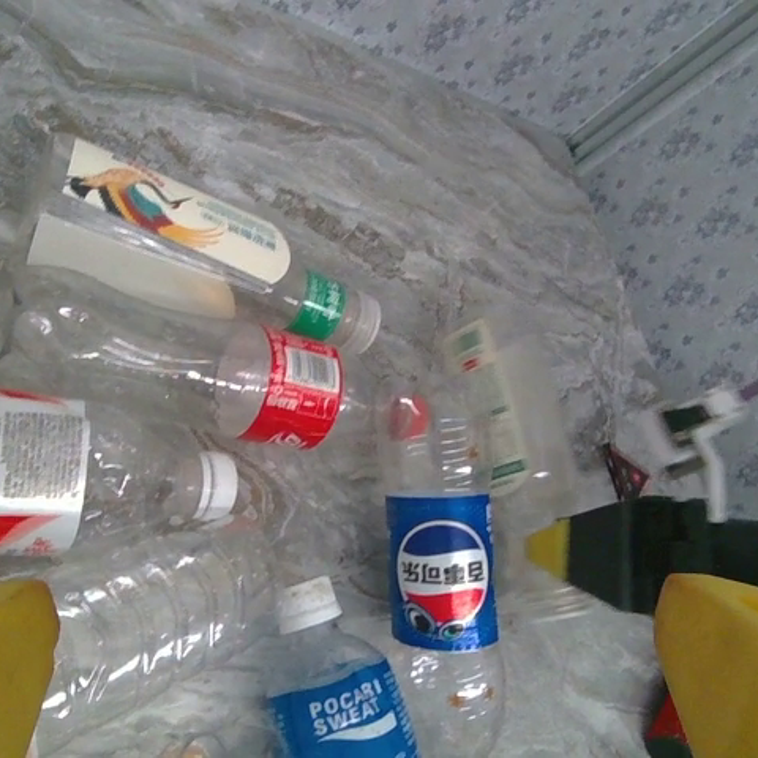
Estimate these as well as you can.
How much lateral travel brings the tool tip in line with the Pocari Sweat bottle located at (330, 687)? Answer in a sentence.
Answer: The arm's lateral step to align the jaws with the Pocari Sweat bottle located at (330, 687) is 0.8 cm to the left.
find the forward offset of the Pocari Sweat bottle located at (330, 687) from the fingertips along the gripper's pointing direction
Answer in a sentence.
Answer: Counting only the direction the gripper points, the Pocari Sweat bottle located at (330, 687) is ahead of the jaw tips by 11.6 cm.
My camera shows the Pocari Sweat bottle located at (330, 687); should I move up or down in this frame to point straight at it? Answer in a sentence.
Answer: In the camera picture, the jaws need to travel toward the Pocari Sweat bottle located at (330, 687) by going down.
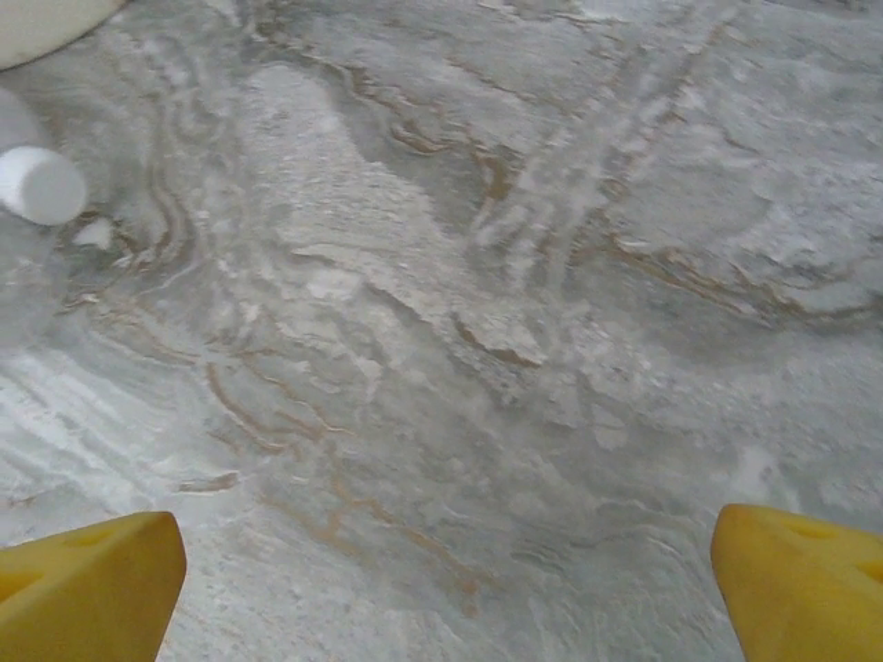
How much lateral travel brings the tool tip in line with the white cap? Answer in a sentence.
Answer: The arm's lateral step to align the jaws with the white cap is 17.1 cm to the left.
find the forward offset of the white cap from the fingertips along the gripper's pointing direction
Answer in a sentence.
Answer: Counting only the direction the gripper points, the white cap is ahead of the jaw tips by 16.4 cm.
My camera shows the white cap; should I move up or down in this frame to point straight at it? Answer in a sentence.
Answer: In the camera picture, the jaws need to travel toward the white cap by going up.
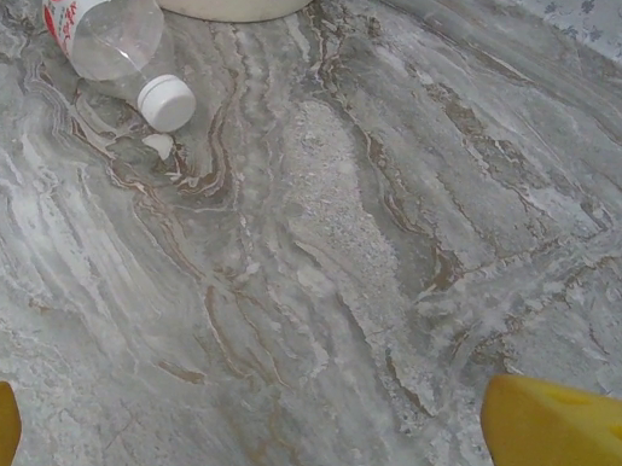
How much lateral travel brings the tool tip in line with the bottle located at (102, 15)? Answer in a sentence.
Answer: The arm's lateral step to align the jaws with the bottle located at (102, 15) is 8.6 cm to the left.
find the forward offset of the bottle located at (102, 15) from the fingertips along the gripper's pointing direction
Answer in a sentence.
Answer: Counting only the direction the gripper points, the bottle located at (102, 15) is ahead of the jaw tips by 23.5 cm.
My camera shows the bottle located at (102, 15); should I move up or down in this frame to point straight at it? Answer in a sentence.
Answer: In the camera picture, the jaws need to travel toward the bottle located at (102, 15) by going up.
